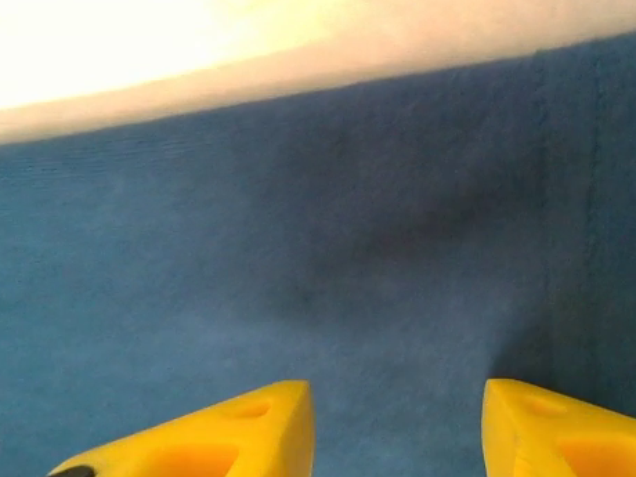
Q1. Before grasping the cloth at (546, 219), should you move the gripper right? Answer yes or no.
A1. Yes

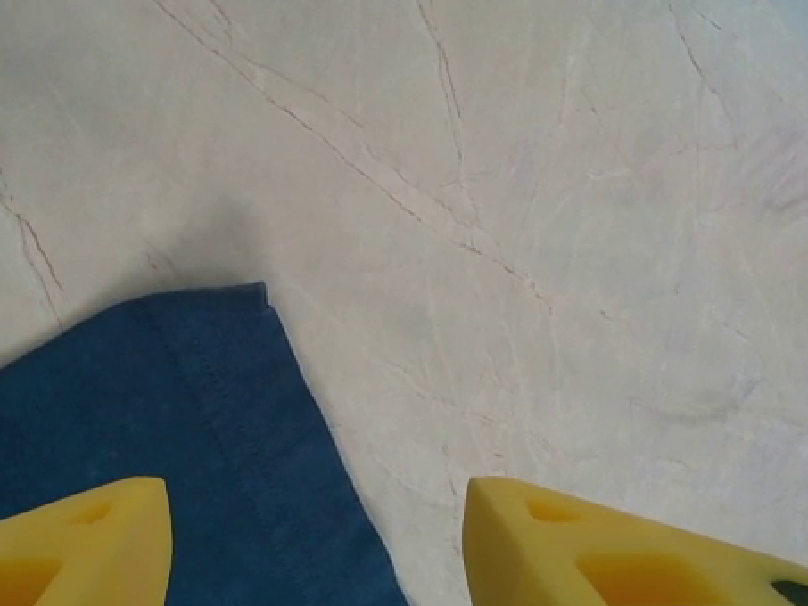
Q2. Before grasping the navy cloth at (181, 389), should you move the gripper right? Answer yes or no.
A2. No

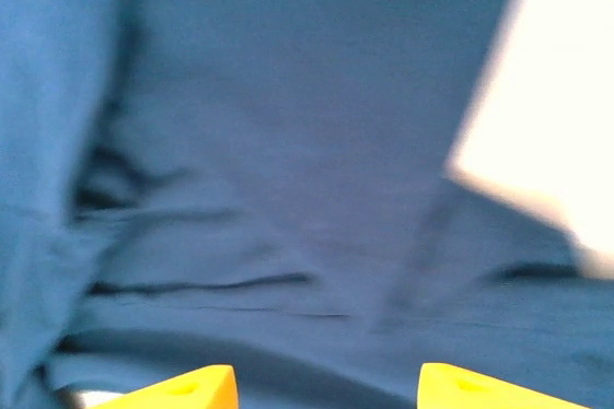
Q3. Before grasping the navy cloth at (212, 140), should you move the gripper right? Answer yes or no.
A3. No

